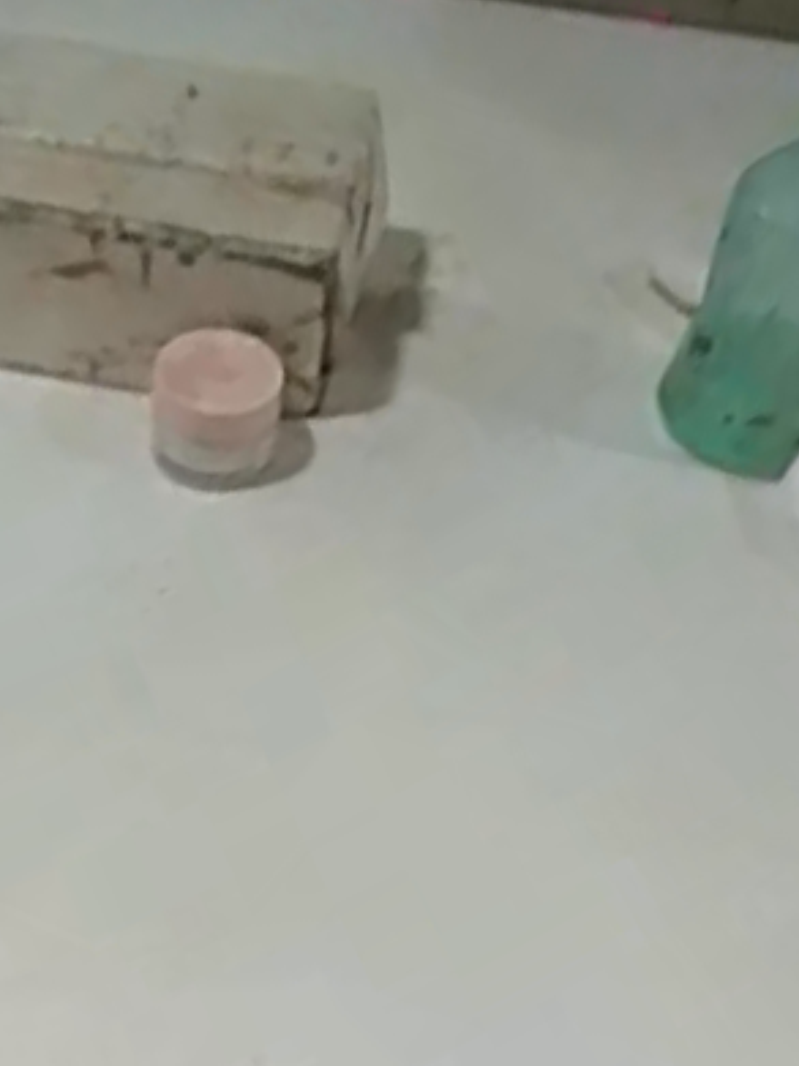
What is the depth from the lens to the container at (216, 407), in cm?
75.6
